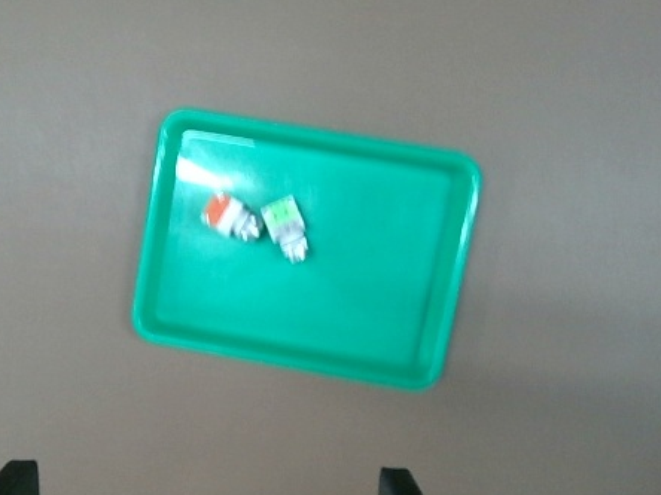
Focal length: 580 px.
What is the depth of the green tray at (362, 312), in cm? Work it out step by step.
Actual size ≈ 33.7 cm
Opposite edges: (146, 222), (462, 275)
Apparent size = √((462 - 146)² + (275 - 222)²) = 320 px
Depth = focal length · actual size / apparent size = 580 · 33.7 / 320 = 61.1 cm
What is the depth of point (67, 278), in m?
0.651
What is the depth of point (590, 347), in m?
0.624
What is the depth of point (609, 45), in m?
0.589
